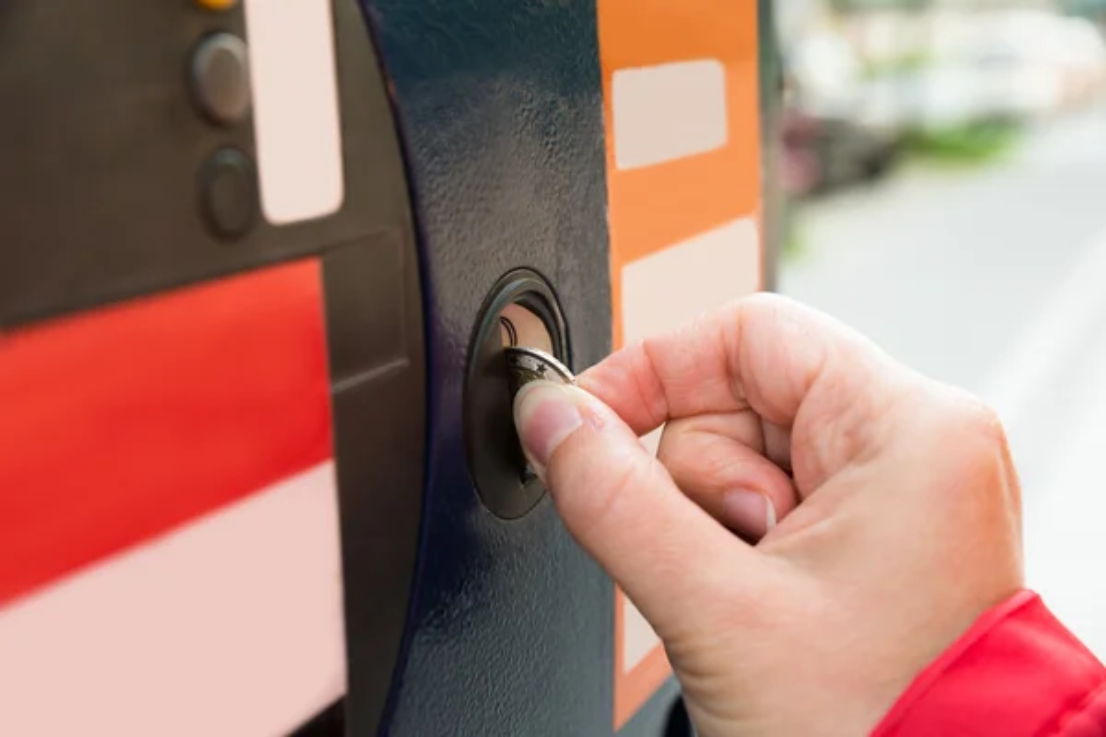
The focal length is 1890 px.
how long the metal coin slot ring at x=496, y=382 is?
around 2.4 inches
